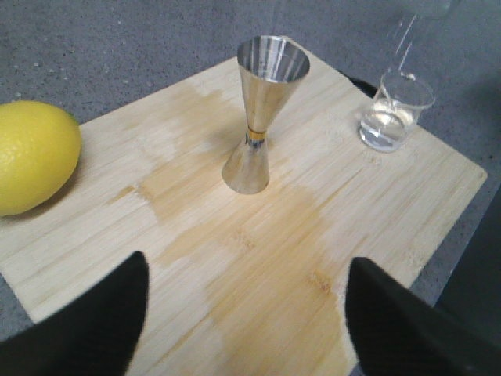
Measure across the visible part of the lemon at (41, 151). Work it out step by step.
True span: about 6.8 cm
Endpoints: (41, 102), (41, 203)
Span in the image = 203 - 102 = 101 px
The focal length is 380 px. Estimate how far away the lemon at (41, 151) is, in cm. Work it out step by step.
Depth = focal length * true span / span in the image = 380 * 6.8 / 101 = 25.6 cm
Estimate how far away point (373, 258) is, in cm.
30.0
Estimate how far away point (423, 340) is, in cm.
7.7
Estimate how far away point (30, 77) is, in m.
0.39
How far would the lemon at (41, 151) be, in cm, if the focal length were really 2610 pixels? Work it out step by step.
Depth = focal length * true span / span in the image = 2610 * 6.8 / 101 = 175.7 cm
